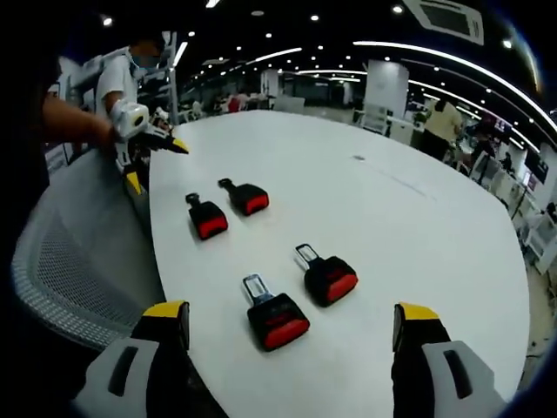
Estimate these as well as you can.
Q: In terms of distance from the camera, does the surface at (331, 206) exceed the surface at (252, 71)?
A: no
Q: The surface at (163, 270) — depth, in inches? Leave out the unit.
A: 8.5
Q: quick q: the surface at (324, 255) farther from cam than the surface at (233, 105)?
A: no
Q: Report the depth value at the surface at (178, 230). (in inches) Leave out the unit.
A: 11.2
